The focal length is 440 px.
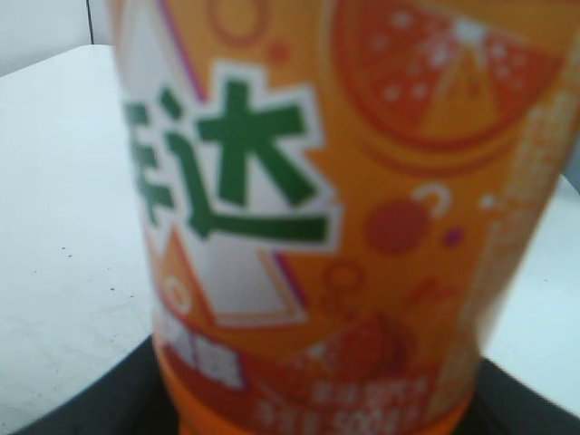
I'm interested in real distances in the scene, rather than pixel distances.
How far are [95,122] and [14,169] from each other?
0.099 m

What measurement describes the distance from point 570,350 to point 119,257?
23.1 centimetres

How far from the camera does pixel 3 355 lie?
0.179 meters

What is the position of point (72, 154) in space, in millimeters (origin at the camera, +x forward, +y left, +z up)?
(338, 164, 36)

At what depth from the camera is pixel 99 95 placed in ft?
1.484

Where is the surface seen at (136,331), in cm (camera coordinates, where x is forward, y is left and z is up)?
(19.9, 6.8, -5.7)

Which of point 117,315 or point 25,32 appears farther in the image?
point 25,32

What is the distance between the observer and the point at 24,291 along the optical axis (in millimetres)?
213

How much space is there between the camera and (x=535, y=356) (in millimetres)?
209

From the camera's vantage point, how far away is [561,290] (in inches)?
9.95

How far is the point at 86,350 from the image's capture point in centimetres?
18.8

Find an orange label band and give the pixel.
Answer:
[344, 208]

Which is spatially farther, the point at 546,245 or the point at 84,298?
the point at 546,245

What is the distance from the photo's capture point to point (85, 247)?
0.805 ft

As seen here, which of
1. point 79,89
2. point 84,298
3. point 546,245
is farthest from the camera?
point 79,89

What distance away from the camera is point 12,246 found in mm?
241

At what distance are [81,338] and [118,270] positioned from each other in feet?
0.150

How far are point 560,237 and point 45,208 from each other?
1.085ft
